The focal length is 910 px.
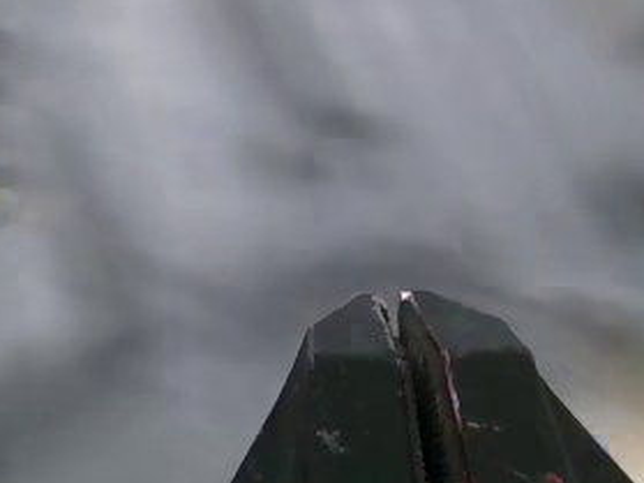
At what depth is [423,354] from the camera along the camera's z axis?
0.078 metres

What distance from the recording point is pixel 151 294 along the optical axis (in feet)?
0.401

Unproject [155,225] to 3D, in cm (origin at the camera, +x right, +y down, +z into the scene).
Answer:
(-2.3, -0.2, 12.5)

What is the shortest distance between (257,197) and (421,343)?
5.1 cm

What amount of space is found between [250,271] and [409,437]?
58 mm

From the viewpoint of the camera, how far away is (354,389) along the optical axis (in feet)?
0.240

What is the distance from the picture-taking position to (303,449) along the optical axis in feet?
0.221

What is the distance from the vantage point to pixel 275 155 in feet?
0.416

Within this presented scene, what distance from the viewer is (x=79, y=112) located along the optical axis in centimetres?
12.8

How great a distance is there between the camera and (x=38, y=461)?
0.117 meters

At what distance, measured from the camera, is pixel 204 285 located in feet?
0.401

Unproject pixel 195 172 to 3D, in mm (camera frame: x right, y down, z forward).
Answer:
(-18, -10, 126)

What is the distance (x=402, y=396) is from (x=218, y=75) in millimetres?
71

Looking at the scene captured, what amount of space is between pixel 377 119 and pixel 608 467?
0.071m

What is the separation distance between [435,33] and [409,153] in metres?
0.019

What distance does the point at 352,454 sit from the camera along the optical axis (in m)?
0.067

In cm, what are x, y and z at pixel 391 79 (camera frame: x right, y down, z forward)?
(1.0, -2.3, 12.9)
